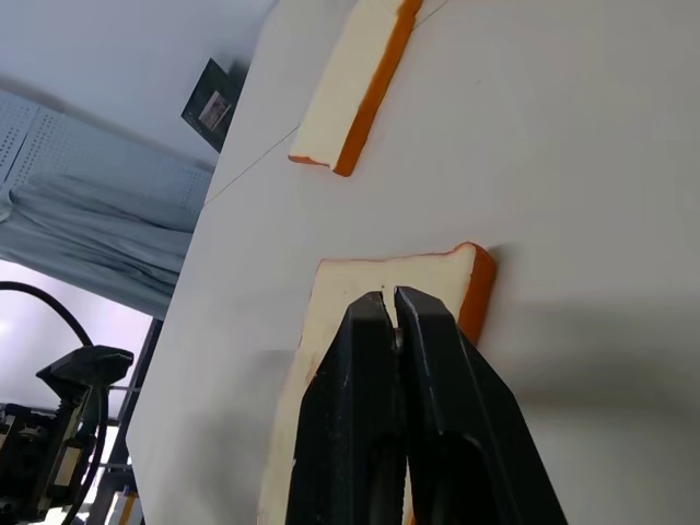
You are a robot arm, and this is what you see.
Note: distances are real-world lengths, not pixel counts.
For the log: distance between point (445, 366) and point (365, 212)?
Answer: The distance of point (445, 366) from point (365, 212) is about 17.2 centimeters.
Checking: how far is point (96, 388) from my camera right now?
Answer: The camera sees point (96, 388) at a depth of 25.6 centimeters.
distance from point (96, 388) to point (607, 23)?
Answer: The real-world distance between point (96, 388) and point (607, 23) is approximately 30.2 centimeters.
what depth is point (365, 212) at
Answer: Point (365, 212) is at a depth of 23.5 centimeters.
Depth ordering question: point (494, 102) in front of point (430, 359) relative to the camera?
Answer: No
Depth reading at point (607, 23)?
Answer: The estimated depth of point (607, 23) from the camera is 13.6 centimeters.
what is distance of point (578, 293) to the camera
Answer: Relative to the camera, point (578, 293) sits at a depth of 11.4 centimeters.
